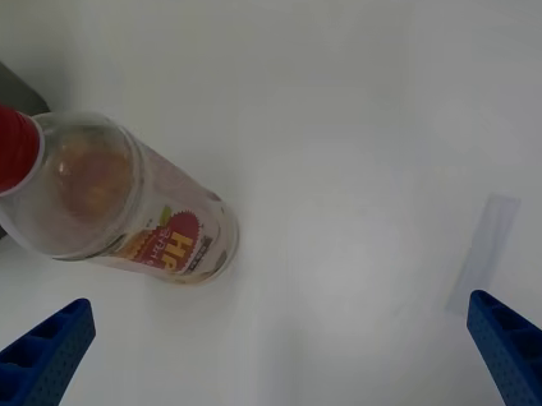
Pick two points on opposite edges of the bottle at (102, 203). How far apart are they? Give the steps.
Real span ≈ 6.0 cm
Edges: (91, 259), (118, 125)
Apparent span = √((118 - 91)² + (259 - 125)²) = 137 px
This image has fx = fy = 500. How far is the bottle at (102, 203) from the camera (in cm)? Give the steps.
Depth = focal length · real span / apparent span = 500 · 6.0 / 137 = 21.9 cm
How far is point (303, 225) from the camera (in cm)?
34.5
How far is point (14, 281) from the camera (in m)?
0.378
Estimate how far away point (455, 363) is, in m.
0.301
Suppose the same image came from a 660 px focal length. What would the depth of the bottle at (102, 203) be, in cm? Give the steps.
Depth = focal length · real span / apparent span = 660 · 6.0 / 137 = 28.9 cm
